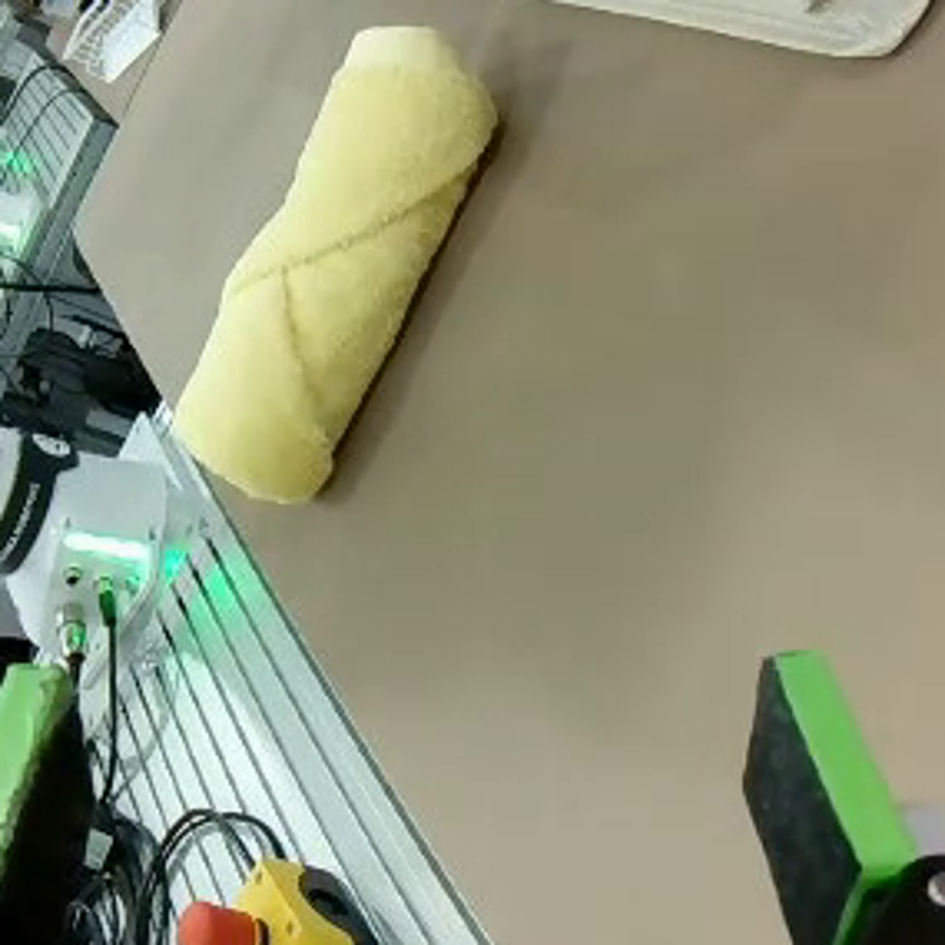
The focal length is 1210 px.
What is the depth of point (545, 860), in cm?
37.5
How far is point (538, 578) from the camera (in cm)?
42.7
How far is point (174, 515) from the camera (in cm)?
104.4
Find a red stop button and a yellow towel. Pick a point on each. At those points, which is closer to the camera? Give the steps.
Red stop button: pixel (276, 943), depth ~ 62.5 cm
Yellow towel: pixel (339, 260), depth ~ 52.7 cm
Comparison: 52.7 < 62.5
Closer: yellow towel
